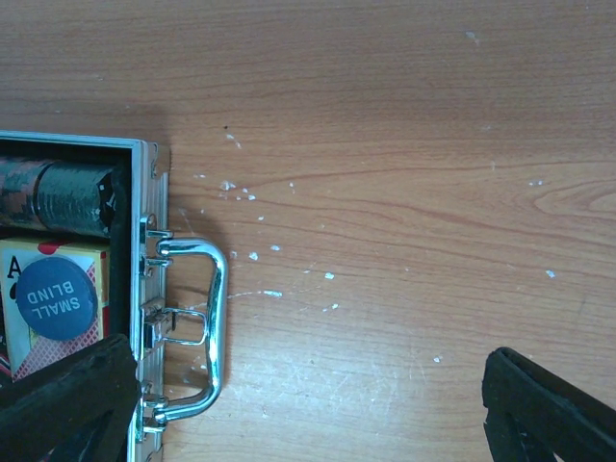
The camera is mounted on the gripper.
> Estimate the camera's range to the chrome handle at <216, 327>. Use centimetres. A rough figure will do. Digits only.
22
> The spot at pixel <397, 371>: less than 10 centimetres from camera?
Nope.
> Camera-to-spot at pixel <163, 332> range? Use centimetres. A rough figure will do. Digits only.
21
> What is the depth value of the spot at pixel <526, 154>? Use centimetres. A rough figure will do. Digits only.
19
